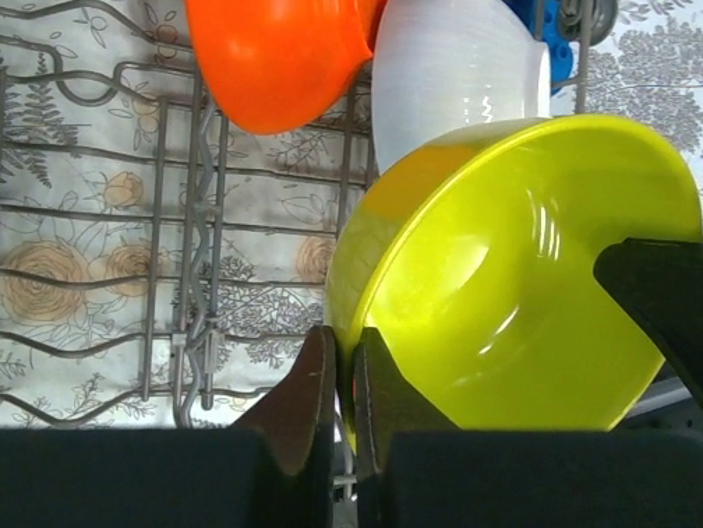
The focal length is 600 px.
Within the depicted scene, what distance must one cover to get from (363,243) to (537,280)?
86 millimetres

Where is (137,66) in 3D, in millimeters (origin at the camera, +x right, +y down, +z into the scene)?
(-104, -96, 291)

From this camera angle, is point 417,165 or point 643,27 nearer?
point 417,165

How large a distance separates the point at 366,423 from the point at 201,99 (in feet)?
0.83

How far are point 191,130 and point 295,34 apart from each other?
0.09 metres

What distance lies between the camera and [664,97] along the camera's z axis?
1.485ft

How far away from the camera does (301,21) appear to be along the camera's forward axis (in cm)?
22.8

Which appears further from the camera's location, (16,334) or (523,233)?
(16,334)

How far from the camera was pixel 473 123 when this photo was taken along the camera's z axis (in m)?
0.25

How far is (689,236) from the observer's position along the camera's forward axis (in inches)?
6.62

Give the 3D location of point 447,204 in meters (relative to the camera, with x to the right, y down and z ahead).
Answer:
(0.028, -0.018, 0.177)

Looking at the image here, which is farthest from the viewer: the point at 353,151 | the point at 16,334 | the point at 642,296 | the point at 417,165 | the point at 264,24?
the point at 353,151

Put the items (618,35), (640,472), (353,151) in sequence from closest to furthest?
(640,472) → (353,151) → (618,35)

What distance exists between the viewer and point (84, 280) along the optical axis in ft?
0.95

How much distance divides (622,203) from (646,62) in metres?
0.33

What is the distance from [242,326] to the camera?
1.066 feet

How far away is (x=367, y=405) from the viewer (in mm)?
92

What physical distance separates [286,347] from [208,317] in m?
0.05

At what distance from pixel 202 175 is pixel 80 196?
0.06 metres

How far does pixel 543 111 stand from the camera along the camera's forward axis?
0.891 ft

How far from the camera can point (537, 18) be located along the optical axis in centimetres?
32.0

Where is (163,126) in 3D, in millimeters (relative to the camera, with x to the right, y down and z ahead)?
(-92, -67, 294)
